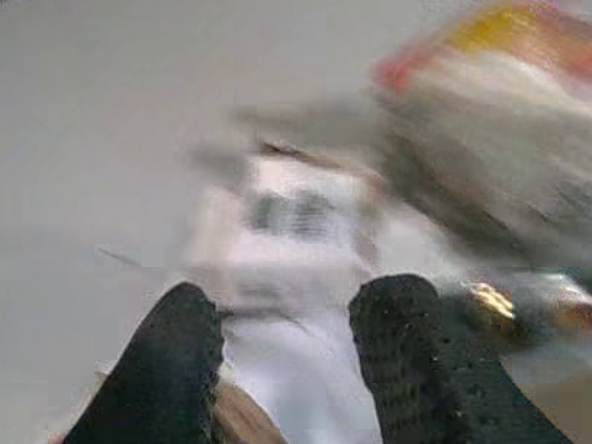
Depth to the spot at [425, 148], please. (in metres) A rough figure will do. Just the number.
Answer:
0.29
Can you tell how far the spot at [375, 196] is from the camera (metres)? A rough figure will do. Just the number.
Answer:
0.26
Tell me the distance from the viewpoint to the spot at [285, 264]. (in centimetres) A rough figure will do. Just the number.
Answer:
23
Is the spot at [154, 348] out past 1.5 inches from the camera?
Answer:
yes
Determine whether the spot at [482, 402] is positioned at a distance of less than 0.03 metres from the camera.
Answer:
no
